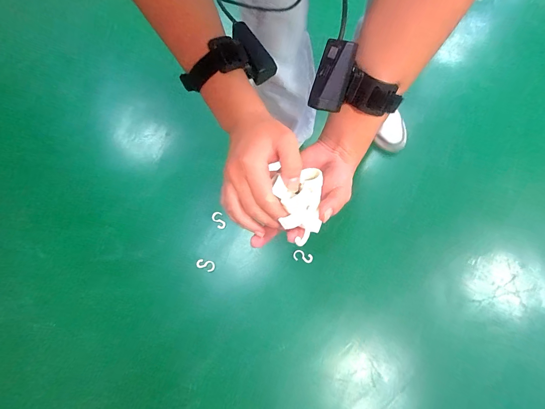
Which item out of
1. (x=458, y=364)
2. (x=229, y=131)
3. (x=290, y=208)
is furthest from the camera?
(x=458, y=364)

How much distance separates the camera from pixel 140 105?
1.112 meters

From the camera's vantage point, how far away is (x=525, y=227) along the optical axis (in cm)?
91.0

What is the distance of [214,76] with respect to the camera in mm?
324

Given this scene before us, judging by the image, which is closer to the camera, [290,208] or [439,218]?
[290,208]

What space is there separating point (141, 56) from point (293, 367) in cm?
120.3

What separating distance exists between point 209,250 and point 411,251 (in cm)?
63.8

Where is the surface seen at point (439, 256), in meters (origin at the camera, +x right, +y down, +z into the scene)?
(0.515, 0.159, 0.905)

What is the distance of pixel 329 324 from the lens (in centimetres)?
84.7

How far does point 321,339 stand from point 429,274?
38.8cm

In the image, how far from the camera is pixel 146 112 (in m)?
1.119

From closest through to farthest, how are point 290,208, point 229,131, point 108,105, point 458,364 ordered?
point 290,208
point 229,131
point 458,364
point 108,105

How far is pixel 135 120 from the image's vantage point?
1092mm

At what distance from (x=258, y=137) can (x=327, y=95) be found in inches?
3.35

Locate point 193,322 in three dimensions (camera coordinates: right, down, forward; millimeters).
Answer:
(-238, 356, 882)

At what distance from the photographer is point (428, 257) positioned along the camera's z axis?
908 millimetres

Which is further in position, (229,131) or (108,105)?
(108,105)

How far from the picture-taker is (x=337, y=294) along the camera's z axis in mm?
876

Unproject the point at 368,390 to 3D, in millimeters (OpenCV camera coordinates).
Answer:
(265, 513, 811)

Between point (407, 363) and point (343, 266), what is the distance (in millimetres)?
319

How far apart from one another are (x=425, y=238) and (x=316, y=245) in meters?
0.345

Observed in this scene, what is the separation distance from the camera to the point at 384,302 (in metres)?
0.880

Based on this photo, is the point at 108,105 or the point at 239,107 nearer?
the point at 239,107
